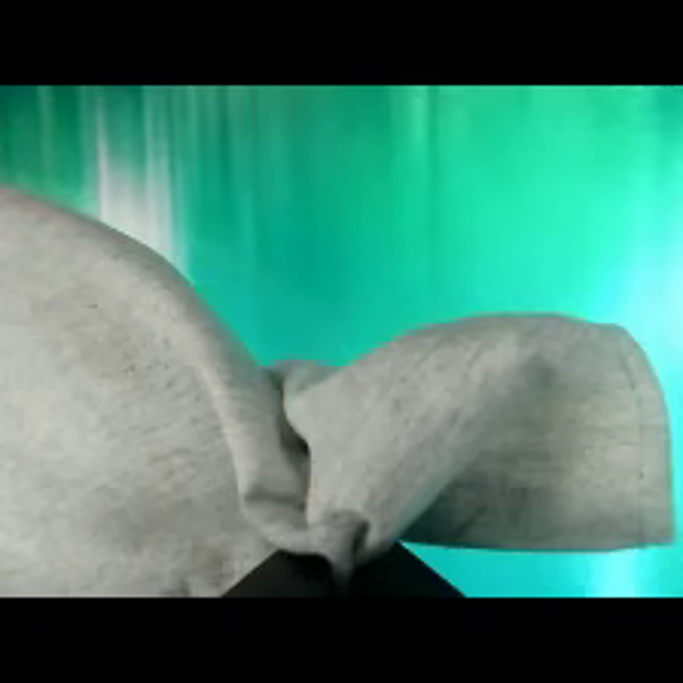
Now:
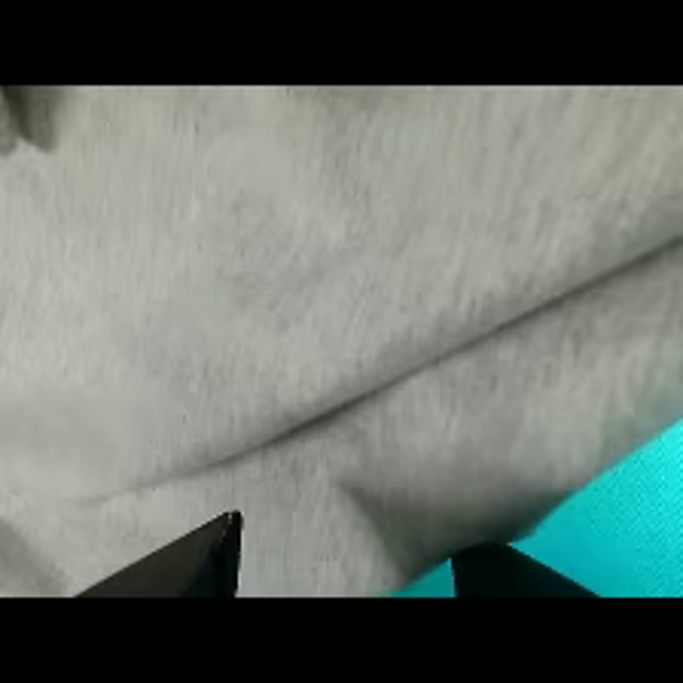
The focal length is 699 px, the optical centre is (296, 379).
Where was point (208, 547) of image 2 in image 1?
on the gripper
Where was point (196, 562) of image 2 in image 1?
on the gripper
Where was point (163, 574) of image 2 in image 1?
on the gripper
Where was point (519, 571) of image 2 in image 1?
on the gripper
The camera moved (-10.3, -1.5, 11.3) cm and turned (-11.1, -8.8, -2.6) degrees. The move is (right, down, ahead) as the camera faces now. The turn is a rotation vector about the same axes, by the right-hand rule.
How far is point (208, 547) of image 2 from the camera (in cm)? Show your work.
Match in image 1: it moves with the camera, so can't triangulate
Depth ≈ 16.7 cm
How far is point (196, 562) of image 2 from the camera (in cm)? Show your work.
Match in image 1: it moves with the camera, so can't triangulate
Depth ≈ 15.8 cm
